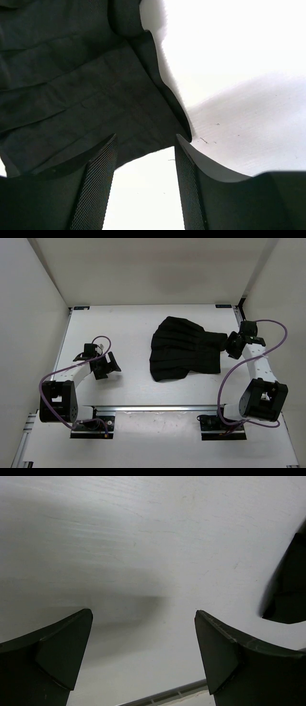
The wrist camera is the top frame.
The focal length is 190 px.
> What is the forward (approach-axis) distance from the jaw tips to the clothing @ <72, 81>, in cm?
About 13.3 centimetres, forward only.
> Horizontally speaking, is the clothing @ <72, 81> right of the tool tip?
nope
